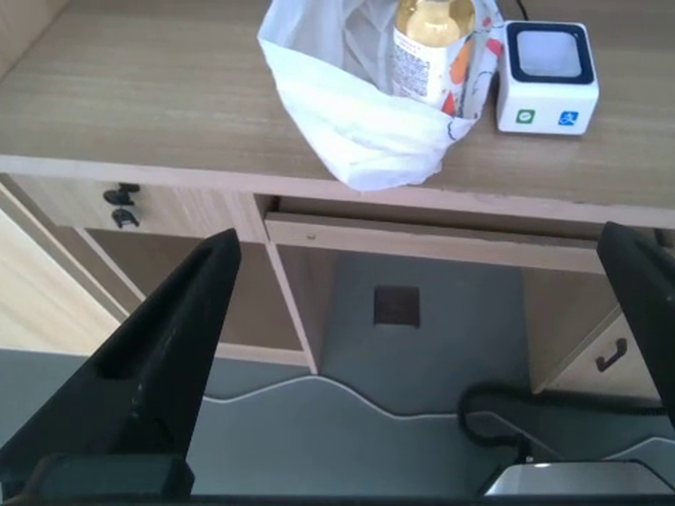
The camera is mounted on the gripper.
Q: how far the surface at column 516, row 118 from the surface at column 3, row 110
Measure in metres.
A: 0.58
Q: For this image, determine the depth of the surface at column 599, row 446. Measure in metres.
A: 0.98
Q: What distance is the surface at column 137, row 294 from the camera at? Measure in metres.
A: 0.85
Q: Range to the surface at column 516, row 118? Measure in metres.
A: 0.49
Q: What depth would a depth sensor at the camera report for the surface at column 3, row 110? Measure in metres.
A: 0.56
Q: Tell me how far into the scene the surface at column 197, row 232 sits, measured from the camera. Measure in metres.
A: 0.62
Q: Tell me how far into the scene the surface at column 425, row 294 sits, measured from the camera. Measure in metres.
A: 1.20
